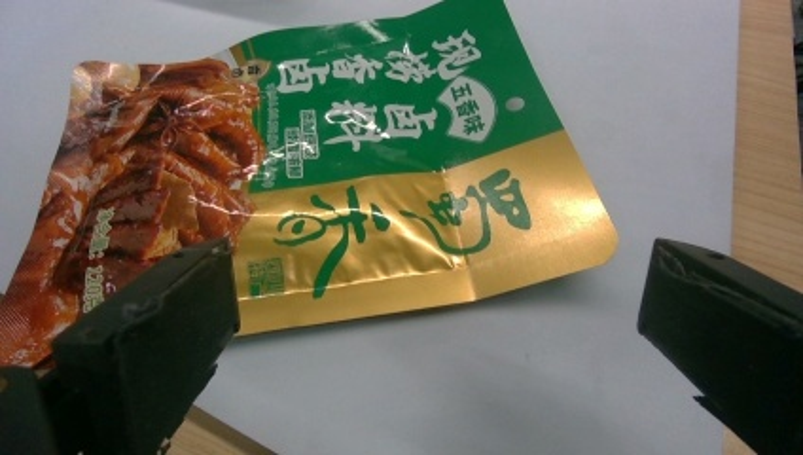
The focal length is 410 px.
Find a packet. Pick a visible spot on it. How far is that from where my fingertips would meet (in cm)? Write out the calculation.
Where the fingertips would meet: pixel (433, 251), depth: about 11.2 cm
Packet: pixel (355, 146), depth: about 18.2 cm
Ahead = object depth - fingertip depth = 18.2 - 11.2 = 7.0 cm
Right of the fingertips: about -2.9 cm
Down from the fingertips: about -4.2 cm
Straight-line distance = sqrt(ahead^2 + right^2 + down^2) = sqrt(7.0^2 + (-2.9)^2 + (-4.2)^2) = 8.7 cm
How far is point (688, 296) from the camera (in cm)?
7.4
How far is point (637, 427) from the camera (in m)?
0.135
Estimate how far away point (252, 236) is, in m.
0.162
